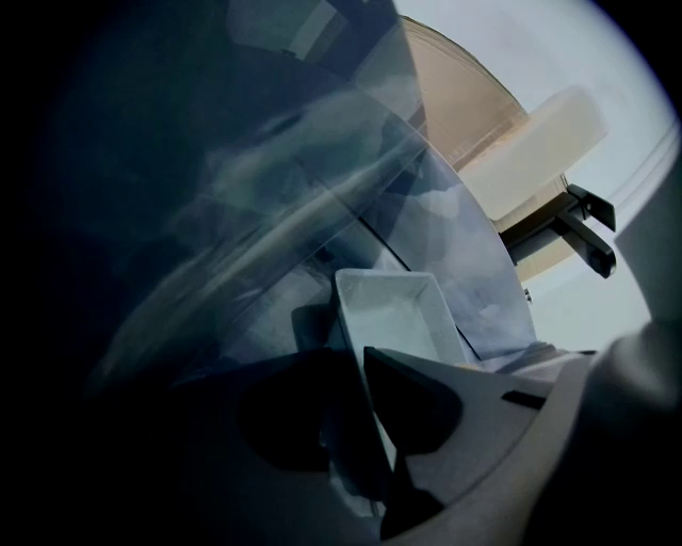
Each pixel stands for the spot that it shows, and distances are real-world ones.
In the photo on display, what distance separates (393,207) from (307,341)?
0.19m

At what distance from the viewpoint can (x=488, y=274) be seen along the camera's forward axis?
7.09 inches

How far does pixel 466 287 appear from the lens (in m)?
0.21

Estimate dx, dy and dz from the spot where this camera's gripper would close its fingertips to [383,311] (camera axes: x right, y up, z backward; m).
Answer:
(0.033, 0.010, -0.052)

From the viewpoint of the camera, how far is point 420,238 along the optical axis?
20.6cm

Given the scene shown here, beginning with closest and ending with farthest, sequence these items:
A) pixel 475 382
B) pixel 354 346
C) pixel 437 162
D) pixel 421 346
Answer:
pixel 475 382 → pixel 354 346 → pixel 437 162 → pixel 421 346

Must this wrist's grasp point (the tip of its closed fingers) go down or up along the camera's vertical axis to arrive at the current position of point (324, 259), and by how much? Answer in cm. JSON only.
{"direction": "up", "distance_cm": 6.4}

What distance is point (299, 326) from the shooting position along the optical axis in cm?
11.8

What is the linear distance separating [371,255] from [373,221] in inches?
2.13

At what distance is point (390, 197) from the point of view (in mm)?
194

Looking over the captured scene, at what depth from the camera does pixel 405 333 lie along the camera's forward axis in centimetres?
16.7

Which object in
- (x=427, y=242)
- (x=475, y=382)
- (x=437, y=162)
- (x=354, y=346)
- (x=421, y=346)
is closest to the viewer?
(x=475, y=382)

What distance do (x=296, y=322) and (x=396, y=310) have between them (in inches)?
4.45

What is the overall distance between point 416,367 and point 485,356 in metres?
0.36

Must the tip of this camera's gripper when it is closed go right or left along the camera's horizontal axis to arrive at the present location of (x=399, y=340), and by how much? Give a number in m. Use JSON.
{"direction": "right", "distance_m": 0.050}

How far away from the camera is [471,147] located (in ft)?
0.64

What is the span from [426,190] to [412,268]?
0.381ft

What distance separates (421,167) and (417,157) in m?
0.01

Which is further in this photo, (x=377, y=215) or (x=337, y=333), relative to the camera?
(x=377, y=215)

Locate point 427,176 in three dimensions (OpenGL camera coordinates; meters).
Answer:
(0.096, 0.108, -0.157)

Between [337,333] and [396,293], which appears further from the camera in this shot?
[396,293]

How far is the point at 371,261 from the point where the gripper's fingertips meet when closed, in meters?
0.12

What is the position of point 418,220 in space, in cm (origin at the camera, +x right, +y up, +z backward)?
(9.6, 6.6, -19.4)

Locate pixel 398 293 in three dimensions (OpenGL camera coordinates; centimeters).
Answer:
(5.8, -2.5, -16.7)

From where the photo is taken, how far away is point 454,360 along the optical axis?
0.16 m

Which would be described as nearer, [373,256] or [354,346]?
[354,346]

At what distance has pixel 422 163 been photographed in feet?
0.50
